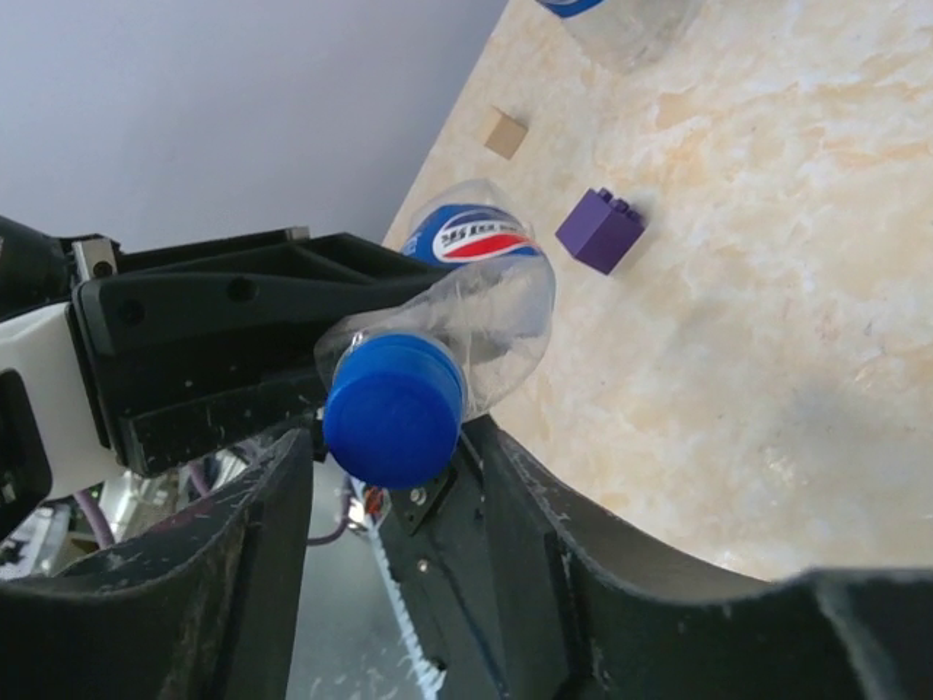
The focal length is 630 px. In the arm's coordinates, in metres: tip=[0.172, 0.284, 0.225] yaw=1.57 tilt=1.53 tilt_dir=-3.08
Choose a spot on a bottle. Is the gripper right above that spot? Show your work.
Bottle: pixel (422, 363)
Going straight down, the gripper lands at: (837, 587)
Gap right in the picture ≈ 0.023 m (measured in the arm's xy plane; from this camera angle, the point appears left of the landing spot)
Gap up in the picture ≈ 0.005 m
Picture right, in the arm's axes = (cos(yaw), sin(yaw)) = (cos(1.57), sin(1.57)) = (0.001, 1.000)
Picture up, in the arm's axes = (-sin(yaw), cos(yaw)) = (-1.000, 0.001)
Move = gap right × picture right + gap up × picture up = 0.023 × (0.001, 1.000) + 0.005 × (-1.000, 0.001) = (-0.005, 0.023) m
Target = tip + move = (0.172, 0.284) + (-0.005, 0.023) = (0.167, 0.307) m
Length of the move = √((-0.005)² + 0.023²) = 0.024 m
Lined up (within 0.02 m)? 0.024 ≥ 0.02, so no
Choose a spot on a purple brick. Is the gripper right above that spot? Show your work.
Purple brick: pixel (602, 229)
Going straight down, the gripper lands at: (837, 587)
Gap right in the picture ≈ -0.042 m
Gap up in the picture ≈ 0.220 m
Picture right, in the arm's axes = (cos(yaw), sin(yaw)) = (cos(1.57), sin(1.57)) = (0.001, 1.000)
Picture up, in the arm's axes = (-sin(yaw), cos(yaw)) = (-1.000, 0.001)
Move = gap right × picture right + gap up × picture up = -0.042 × (0.001, 1.000) + 0.220 × (-1.000, 0.001) = (-0.220, -0.042) m
Target = tip + move = (0.172, 0.284) + (-0.220, -0.042) = (-0.048, 0.242) m
Length of the move = √((-0.220)² + (-0.042)²) = 0.224 m
Lined up (within 0.02 m)? 0.224 ≥ 0.02, so no
